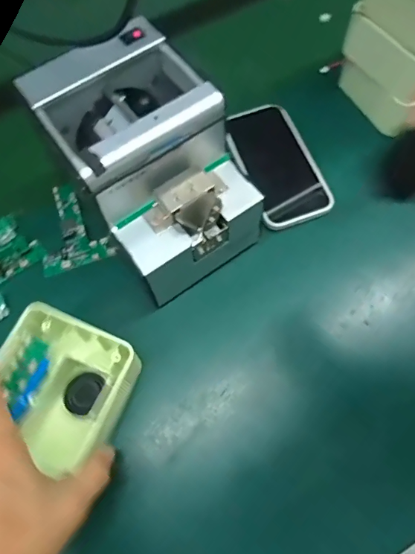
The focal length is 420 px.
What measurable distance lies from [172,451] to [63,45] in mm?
605

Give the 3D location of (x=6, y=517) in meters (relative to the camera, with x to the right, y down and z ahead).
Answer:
(-0.122, 0.146, 0.254)

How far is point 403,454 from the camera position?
1.485 ft

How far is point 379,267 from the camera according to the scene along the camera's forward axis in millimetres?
481

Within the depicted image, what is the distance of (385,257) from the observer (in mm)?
474

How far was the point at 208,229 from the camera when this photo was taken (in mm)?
353

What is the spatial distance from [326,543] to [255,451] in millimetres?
108

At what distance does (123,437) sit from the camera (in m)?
0.434

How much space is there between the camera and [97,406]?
337 millimetres

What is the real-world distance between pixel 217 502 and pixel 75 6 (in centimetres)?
68.5

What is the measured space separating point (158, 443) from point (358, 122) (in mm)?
428

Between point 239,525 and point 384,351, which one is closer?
point 239,525

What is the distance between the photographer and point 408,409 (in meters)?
0.467

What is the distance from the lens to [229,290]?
515 millimetres

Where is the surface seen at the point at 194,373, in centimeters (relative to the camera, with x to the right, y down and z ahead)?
(-1.5, 11.3, 49.3)

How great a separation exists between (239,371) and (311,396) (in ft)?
0.291

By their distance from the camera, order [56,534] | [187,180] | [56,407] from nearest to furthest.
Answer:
[56,534] → [187,180] → [56,407]

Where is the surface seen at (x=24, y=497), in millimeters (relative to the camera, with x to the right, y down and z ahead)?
(-115, 139, 265)

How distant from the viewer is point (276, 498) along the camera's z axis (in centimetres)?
44.3

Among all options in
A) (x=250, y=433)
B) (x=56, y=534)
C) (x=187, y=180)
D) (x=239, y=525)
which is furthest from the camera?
(x=250, y=433)

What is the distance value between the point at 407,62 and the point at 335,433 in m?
0.392

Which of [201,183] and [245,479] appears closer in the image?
[201,183]
